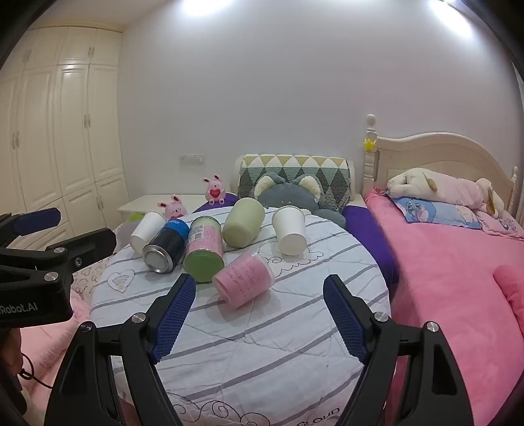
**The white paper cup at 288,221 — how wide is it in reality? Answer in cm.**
5.8

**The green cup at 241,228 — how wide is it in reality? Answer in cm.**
7.4

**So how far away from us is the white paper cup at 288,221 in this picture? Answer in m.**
0.389

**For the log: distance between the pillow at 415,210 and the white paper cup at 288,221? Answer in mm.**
837

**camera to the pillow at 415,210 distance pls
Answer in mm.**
789

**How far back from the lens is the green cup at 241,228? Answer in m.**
0.391

